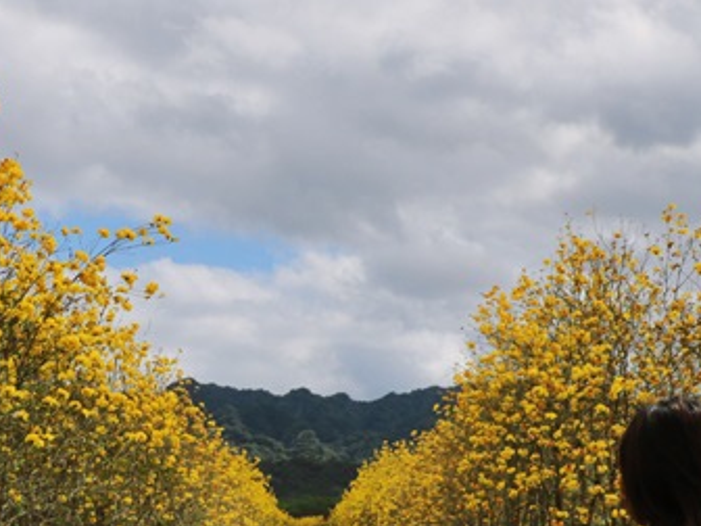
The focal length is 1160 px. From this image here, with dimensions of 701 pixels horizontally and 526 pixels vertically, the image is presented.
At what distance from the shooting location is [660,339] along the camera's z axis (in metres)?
18.2

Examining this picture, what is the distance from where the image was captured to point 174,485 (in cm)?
2701

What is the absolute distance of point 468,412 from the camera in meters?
25.2

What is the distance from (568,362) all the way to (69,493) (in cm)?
819

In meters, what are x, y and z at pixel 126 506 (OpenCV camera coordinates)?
(-4.77, 5.17, 24.31)

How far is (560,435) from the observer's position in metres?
19.8

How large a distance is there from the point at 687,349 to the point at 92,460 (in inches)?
462

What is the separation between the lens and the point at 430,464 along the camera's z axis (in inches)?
1512

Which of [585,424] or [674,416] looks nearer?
[674,416]

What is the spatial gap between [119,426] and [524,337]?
6800 millimetres

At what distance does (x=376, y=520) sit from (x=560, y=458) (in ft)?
122

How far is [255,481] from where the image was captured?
59.4 metres

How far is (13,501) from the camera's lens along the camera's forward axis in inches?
659

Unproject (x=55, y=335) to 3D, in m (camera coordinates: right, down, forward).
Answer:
(-3.43, 0.84, 13.27)

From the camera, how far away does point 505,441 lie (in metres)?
24.2

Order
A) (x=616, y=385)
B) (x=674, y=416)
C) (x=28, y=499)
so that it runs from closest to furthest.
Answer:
(x=674, y=416)
(x=616, y=385)
(x=28, y=499)

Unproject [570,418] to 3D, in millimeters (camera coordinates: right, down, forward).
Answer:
(3719, 2655, 20138)

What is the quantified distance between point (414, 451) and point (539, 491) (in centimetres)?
2006

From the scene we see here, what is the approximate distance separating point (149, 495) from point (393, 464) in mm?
27042

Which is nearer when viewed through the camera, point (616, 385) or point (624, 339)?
point (616, 385)

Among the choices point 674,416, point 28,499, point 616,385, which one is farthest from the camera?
point 28,499

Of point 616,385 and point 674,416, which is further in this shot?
point 616,385

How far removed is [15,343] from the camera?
1268 cm
